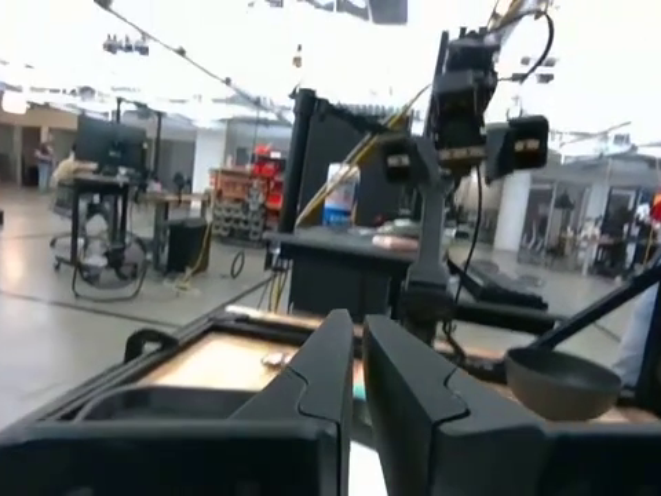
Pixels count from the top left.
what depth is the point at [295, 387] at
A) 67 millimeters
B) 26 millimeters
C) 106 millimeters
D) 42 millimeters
A)
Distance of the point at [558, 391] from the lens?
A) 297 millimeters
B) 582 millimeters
B)
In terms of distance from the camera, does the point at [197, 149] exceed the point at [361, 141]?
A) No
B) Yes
B)
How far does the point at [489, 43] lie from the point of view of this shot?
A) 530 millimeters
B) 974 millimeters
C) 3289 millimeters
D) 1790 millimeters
A)
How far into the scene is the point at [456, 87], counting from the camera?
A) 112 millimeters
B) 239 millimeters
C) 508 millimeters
C)
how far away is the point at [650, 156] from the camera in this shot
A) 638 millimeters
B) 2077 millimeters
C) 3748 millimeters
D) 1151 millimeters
C)
